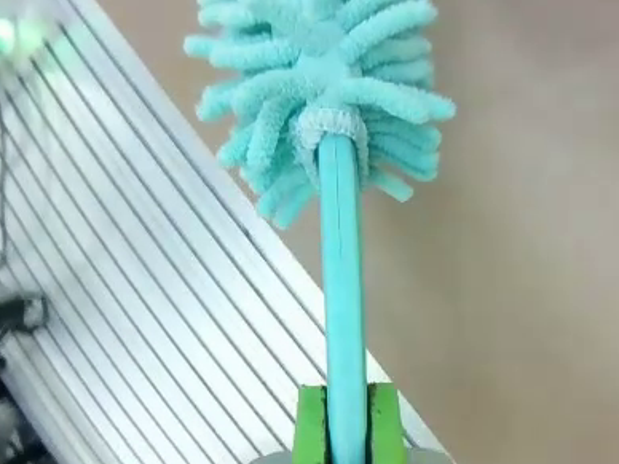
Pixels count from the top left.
<question>Is pixel (445, 327) nearer than 10 inches to the camera or not?</question>
<answer>Nope</answer>
<question>what is distance between pixel (13, 147) and pixel (351, 383)
Measure in inches. Tell me briefly.</question>
<answer>Best guess: 27.8 inches.</answer>
<question>What's farther from the viewpoint: pixel (13, 147) or pixel (337, 463)? Tell me briefly.</question>
<answer>Pixel (13, 147).</answer>
<question>Range to pixel (351, 383) in inches? Tell me briefly.</question>
<answer>5.0 inches, roughly.</answer>
